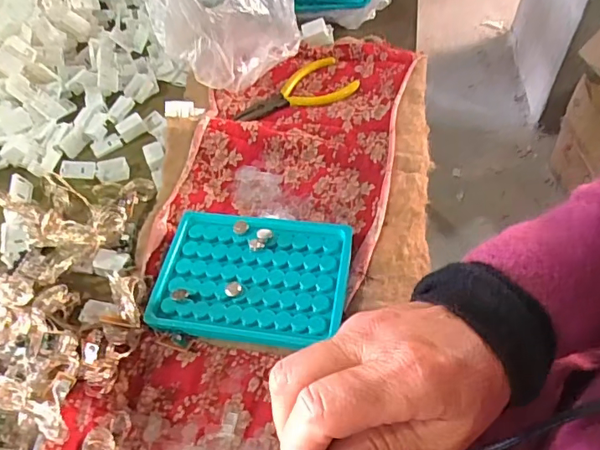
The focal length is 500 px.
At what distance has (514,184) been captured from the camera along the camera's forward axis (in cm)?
128.1

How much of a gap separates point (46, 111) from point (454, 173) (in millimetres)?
1055

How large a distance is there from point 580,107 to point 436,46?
1008 millimetres

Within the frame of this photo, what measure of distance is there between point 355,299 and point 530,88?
4.110 ft

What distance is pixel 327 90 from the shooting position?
49.3 cm

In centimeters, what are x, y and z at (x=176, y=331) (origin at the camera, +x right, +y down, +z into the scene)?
(-8.4, 7.3, 34.8)

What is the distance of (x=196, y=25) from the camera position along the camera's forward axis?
41.4 cm

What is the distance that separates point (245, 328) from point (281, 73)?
0.28m

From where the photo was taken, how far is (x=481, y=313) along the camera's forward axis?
238mm

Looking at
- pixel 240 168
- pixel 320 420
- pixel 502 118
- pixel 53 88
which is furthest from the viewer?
pixel 502 118

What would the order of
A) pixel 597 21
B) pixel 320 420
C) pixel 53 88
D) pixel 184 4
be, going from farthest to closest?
pixel 597 21, pixel 53 88, pixel 184 4, pixel 320 420

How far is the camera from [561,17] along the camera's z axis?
1.24 meters

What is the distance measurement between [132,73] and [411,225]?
34.1 centimetres

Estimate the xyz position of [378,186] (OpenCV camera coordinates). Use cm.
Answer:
(6.6, -3.2, 42.0)

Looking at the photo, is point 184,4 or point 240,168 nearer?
point 184,4

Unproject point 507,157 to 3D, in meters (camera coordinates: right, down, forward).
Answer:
(0.565, -0.185, 1.348)

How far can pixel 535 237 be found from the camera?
0.28 meters

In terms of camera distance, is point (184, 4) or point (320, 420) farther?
point (184, 4)

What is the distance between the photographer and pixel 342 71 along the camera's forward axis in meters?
0.51

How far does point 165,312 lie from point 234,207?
0.358 feet

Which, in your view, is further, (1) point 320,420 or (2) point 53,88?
(2) point 53,88

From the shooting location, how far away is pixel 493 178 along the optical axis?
1.32 m

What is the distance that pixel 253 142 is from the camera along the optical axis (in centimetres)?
44.8
